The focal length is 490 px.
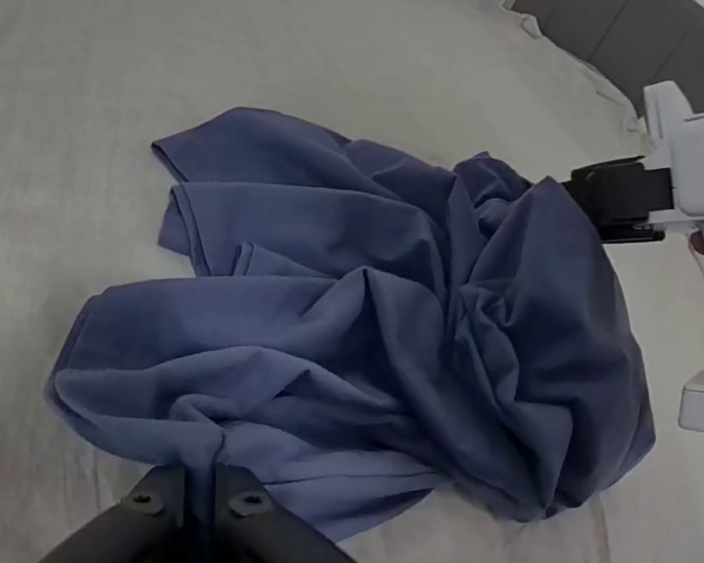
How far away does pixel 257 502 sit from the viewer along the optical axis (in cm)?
9.3

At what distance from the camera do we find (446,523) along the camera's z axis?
0.223 meters

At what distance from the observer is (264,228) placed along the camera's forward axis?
0.260 meters

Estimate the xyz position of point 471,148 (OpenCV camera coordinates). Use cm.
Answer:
(12.0, -12.4, 45.7)

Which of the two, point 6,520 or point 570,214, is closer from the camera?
point 6,520

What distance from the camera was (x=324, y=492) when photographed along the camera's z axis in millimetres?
178

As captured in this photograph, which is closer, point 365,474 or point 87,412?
point 87,412

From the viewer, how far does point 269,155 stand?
0.977 ft

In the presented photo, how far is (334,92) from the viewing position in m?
0.406

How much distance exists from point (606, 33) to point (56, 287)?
1090 mm

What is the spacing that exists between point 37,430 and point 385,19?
62.3cm

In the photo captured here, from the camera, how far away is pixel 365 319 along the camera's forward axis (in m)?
0.225

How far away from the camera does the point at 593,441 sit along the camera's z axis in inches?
8.28

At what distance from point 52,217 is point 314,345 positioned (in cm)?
14.6

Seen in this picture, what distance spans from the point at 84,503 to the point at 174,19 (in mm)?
402

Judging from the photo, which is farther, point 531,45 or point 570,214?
point 531,45

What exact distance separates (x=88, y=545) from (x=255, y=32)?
45.7 centimetres

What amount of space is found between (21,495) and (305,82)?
370 millimetres

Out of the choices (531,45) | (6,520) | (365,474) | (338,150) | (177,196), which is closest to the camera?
(6,520)

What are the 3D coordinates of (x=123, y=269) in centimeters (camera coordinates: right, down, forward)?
(-10.9, -0.6, 21.6)

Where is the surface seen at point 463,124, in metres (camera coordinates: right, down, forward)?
(0.119, -0.156, 0.481)

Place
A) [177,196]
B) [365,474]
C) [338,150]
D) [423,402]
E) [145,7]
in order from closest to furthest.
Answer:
1. [365,474]
2. [423,402]
3. [177,196]
4. [338,150]
5. [145,7]

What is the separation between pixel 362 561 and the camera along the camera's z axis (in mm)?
191
